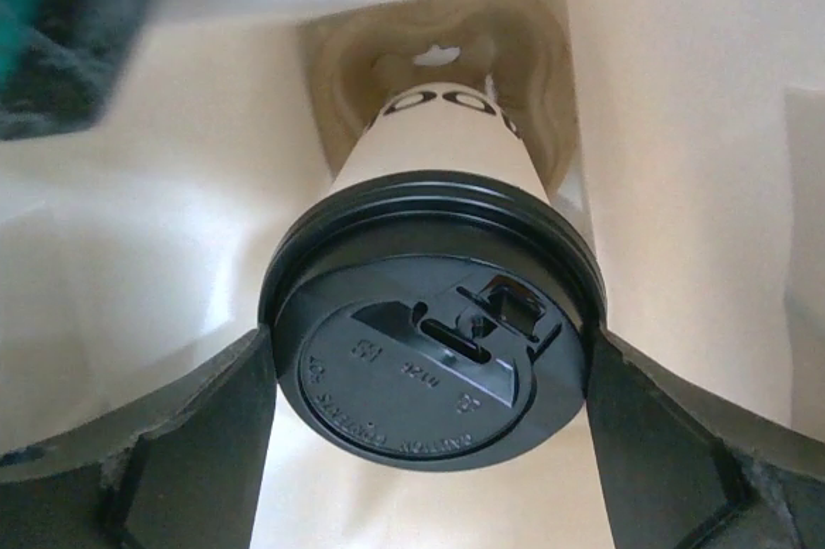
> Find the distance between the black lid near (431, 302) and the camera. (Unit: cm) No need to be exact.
I'd say 13 cm.
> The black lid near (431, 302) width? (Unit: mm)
75 mm wide.
